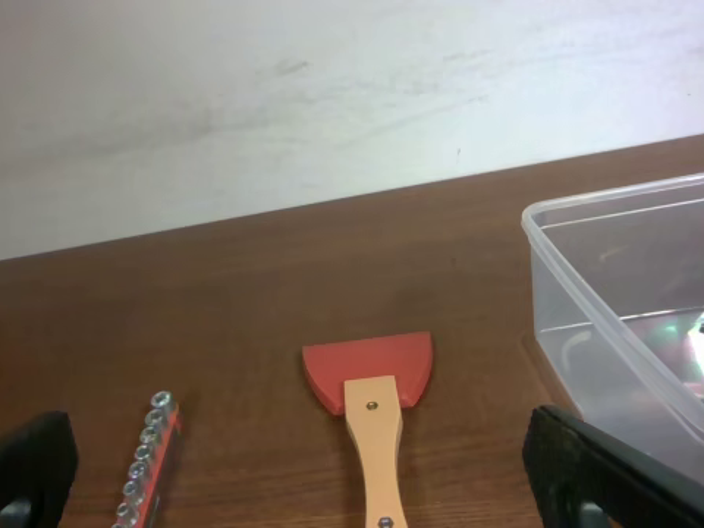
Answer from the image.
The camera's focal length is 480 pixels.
remaining stroke from the gripper tips to the container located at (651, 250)	8.2 inches
lateral correction for the orange-bladed scraper	right
tool tip to the orange-bladed scraper along axis	7.6 inches
the container horizontal side vs hand	right
